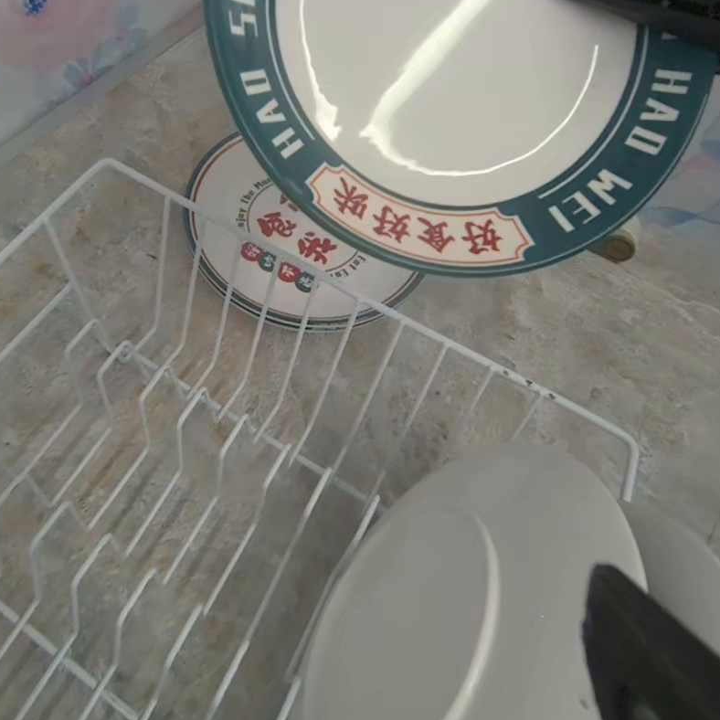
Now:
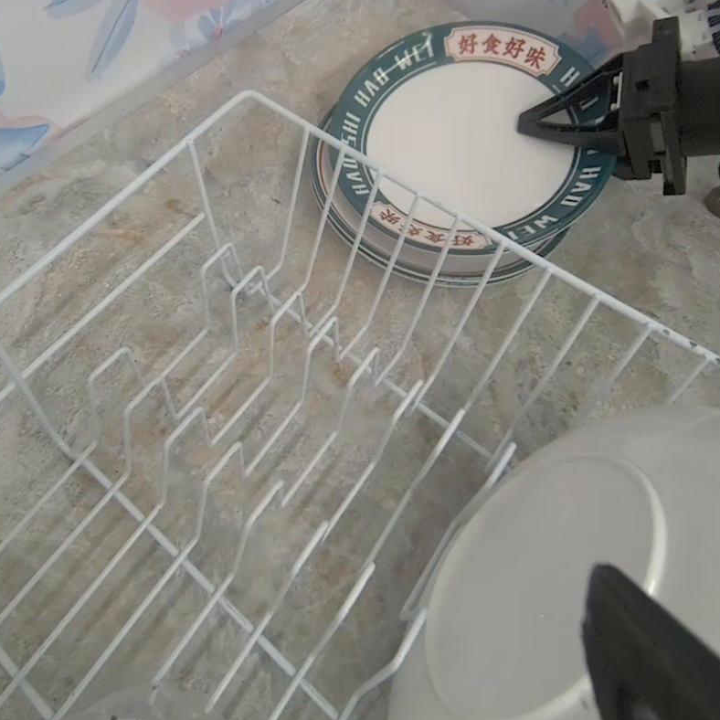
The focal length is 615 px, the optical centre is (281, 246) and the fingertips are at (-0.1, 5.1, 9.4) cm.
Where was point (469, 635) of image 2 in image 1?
[340, 698]
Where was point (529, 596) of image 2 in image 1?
[393, 649]
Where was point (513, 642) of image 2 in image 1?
[381, 699]
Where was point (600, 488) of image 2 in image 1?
[446, 536]
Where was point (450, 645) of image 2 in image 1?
[325, 710]
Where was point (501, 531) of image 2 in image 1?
[368, 585]
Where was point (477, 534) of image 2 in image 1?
[349, 588]
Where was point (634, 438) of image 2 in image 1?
[474, 481]
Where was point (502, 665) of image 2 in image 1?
out of view
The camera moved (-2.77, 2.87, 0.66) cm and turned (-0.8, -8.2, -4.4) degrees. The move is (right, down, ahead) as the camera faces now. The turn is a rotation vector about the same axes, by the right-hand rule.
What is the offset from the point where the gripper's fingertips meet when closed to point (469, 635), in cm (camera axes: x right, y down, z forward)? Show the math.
Match in image 1: (340, 698)
Lens distortion: small
Without the rotation = (340, 698) rotated by (0.8, 8.2, 4.4) degrees = (394, 700)
Disparity in x = 394 - 469 = -75 px
Pixels from centre = 394 - 281 = 113 px
Depth = (focal length * move right - pixels from centre * move ahead) / disparity = (615 * (-2.77) - 113 * 0.66) / (-75) = (-1703.55 - 74.58) / (-75) = -1778.13 / (-75) = 23.7 cm
Right of the camera: about 7.2 cm
Down from the camera: about 14.0 cm
Offset = (right, down, depth) - fingertips = (7.2, 14.0, 23.7) - (-0.1, 5.1, 9.4) = (7.3, 8.9, 14.3) cm
If I closed now, would that point be between the fingertips? no
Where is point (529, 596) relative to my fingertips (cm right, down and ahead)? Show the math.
Match in image 1: (393, 649)
Lens distortion: small
Without the rotation = (393, 649) rotated by (0.8, 8.2, 4.4) degrees = (453, 661)
Disparity in x = 453 - 529 = -76 px
Pixels from centre = 453 - 281 = 172 px
Depth = (focal length * move right - pixels from centre * move ahead) / disparity = (615 * (-2.77) - 172 * 0.66) / (-76) = (-1703.55 - 113.52) / (-76) = -1817.07 / (-76) = 23.9 cm
Right of the camera: about 9.6 cm
Down from the camera: about 12.8 cm
Offset = (right, down, depth) - fingertips = (9.6, 12.8, 23.9) - (-0.1, 5.1, 9.4) = (9.7, 7.7, 14.5) cm
If I closed now, would that point be between the fingertips? no
